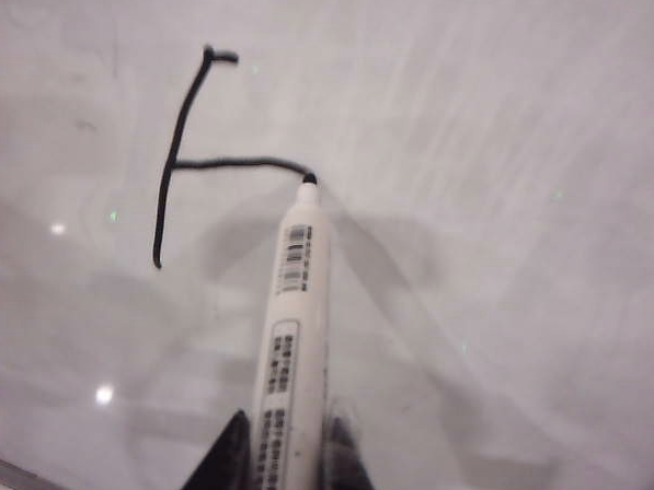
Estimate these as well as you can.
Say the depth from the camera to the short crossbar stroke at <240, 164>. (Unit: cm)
16.8 cm

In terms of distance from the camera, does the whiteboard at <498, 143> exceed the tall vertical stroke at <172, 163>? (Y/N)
N

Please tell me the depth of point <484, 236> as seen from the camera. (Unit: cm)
16.1 cm

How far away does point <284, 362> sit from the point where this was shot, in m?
0.103 m

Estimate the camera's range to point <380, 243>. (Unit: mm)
170 mm

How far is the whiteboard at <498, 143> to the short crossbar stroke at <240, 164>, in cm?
8.3 cm

